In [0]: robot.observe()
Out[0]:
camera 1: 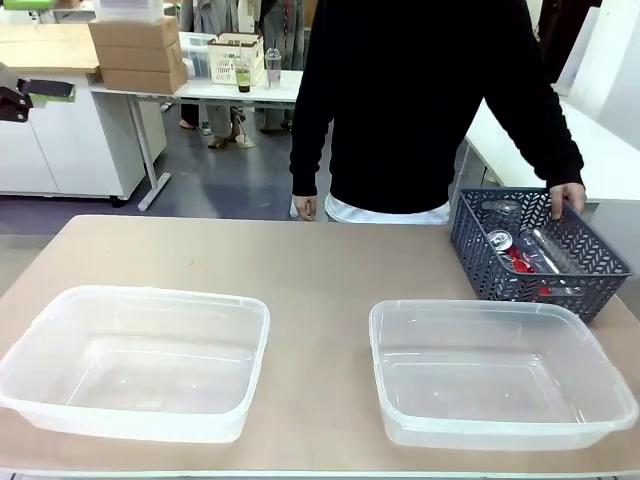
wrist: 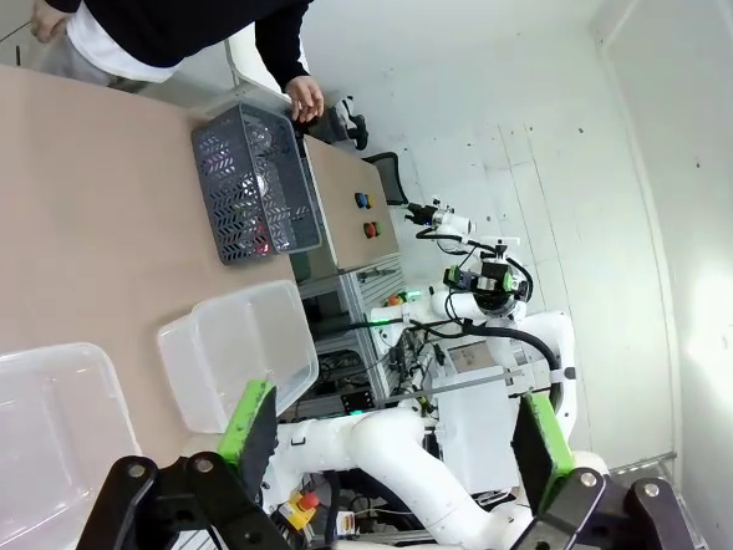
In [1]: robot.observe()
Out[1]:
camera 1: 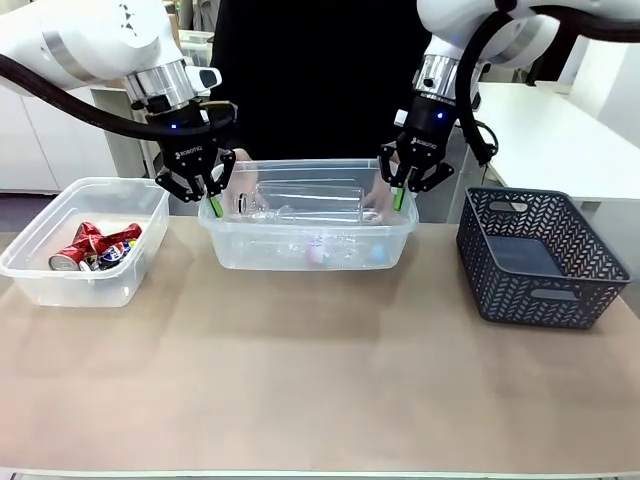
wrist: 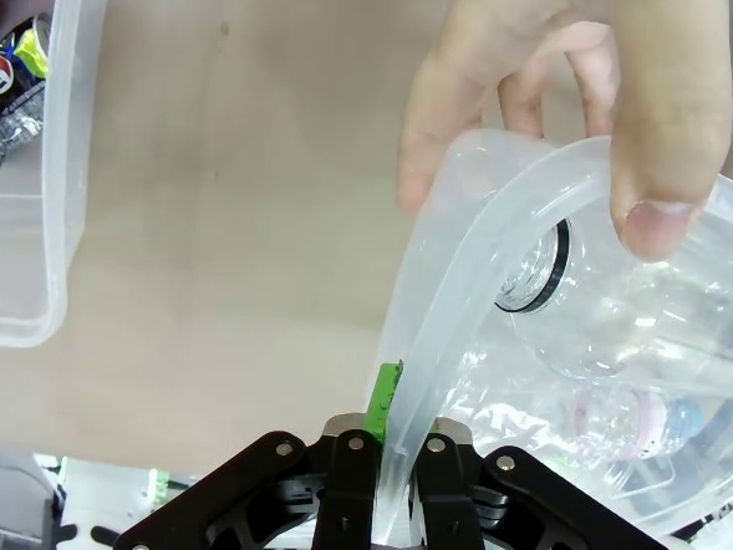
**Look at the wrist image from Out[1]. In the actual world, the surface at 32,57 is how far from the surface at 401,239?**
0.27 m

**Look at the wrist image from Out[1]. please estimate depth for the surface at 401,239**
0.33 m

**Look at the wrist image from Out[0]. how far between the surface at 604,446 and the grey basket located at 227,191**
3.62 m

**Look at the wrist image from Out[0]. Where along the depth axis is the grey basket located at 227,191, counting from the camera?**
0.80 m

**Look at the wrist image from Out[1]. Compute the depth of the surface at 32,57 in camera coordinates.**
0.17 m

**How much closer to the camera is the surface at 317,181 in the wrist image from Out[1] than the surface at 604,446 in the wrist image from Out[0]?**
2.89 m

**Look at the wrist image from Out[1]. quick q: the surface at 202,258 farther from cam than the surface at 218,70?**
Yes

